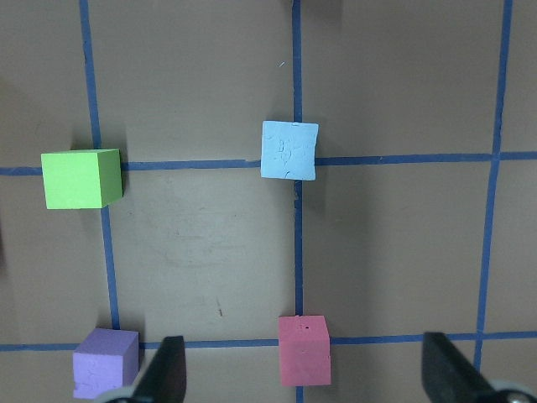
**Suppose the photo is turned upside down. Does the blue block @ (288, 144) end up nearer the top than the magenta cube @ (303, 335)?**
no

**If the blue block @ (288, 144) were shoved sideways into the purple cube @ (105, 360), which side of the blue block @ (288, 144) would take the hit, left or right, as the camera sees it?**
left

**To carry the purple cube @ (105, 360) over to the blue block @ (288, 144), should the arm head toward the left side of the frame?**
no

